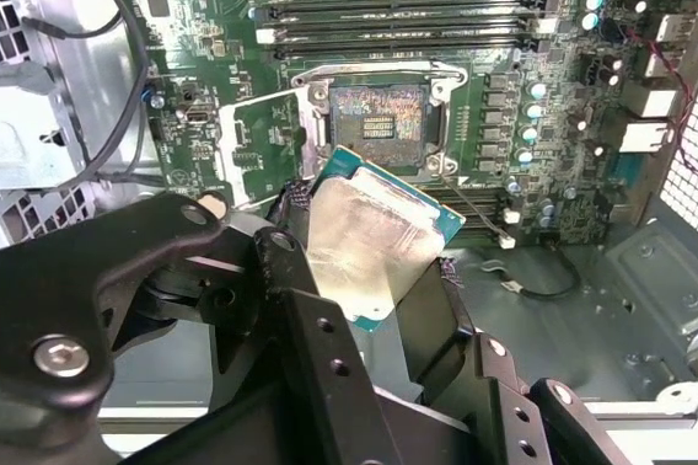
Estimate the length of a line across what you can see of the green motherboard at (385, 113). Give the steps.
Real span ≈ 28.5 cm
Edge pixels: (149, 113), (626, 113)
Span in the image = 626 − 149 = 477 px
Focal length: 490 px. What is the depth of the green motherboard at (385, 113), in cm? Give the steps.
Distance from the camera = focal length × real span / span in the image = 490 × 28.5 / 477 = 29.3 cm
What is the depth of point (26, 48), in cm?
28.1
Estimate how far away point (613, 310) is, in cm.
28.2
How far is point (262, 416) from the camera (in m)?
0.07
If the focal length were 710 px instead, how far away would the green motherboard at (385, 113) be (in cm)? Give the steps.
Distance from the camera = focal length × real span / span in the image = 710 × 28.5 / 477 = 42.4 cm
